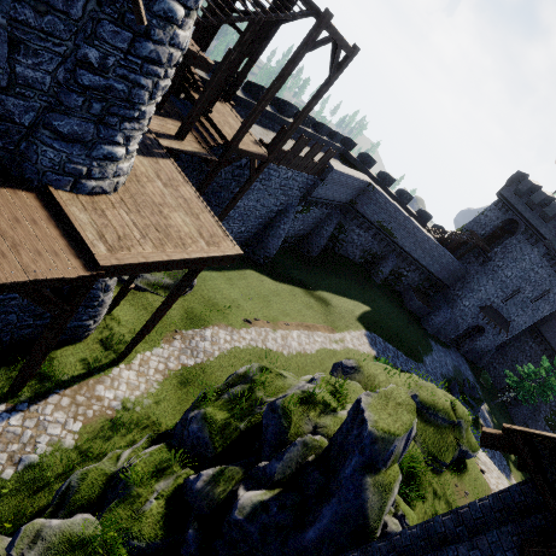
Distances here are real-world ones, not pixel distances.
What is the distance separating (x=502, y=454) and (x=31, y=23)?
131 ft

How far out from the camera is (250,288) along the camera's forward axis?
26.0m

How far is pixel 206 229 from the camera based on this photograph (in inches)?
489

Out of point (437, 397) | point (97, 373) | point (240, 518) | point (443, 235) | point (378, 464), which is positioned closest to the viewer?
point (240, 518)

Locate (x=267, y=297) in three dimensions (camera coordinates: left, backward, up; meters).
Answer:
(0.70, -26.31, -1.40)

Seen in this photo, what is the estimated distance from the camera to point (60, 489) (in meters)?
8.96

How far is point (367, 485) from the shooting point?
8.10 metres

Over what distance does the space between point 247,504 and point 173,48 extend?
9.91m

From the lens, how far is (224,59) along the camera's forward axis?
14.1 metres

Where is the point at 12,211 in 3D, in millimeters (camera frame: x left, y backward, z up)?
(5281, -8244, 1278)

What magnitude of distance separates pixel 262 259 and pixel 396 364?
13274 mm

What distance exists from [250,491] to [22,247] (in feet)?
22.5

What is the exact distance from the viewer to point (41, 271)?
7690mm

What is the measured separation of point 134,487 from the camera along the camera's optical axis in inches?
347

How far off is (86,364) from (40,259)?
6647 millimetres

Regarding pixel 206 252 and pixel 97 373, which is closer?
pixel 206 252

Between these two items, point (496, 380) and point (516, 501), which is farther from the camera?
point (496, 380)

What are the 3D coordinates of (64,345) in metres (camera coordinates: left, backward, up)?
(7.10, -13.22, -2.31)

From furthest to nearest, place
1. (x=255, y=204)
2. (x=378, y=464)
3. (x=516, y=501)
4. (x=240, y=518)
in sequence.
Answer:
(x=255, y=204) → (x=378, y=464) → (x=240, y=518) → (x=516, y=501)

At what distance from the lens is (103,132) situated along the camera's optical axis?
934 centimetres

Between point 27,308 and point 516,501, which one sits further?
point 27,308

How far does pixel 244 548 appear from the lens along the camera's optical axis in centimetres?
800

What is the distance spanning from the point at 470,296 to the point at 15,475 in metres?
40.5
